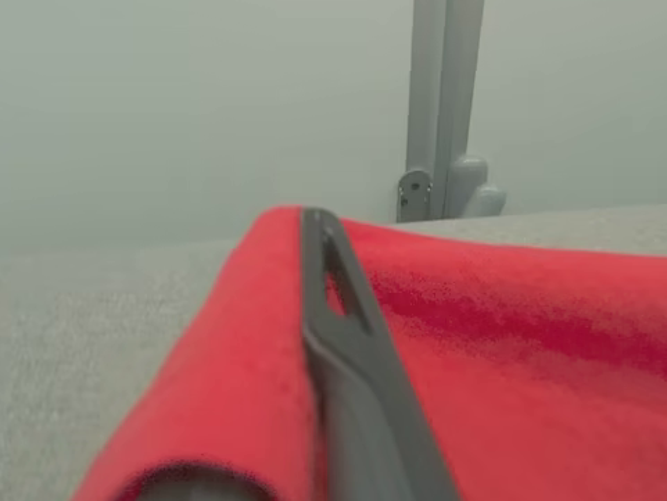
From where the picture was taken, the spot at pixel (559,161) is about 74.2 cm away.
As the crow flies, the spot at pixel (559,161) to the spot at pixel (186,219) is 40.2 cm.
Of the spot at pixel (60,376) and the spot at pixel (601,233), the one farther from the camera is the spot at pixel (601,233).
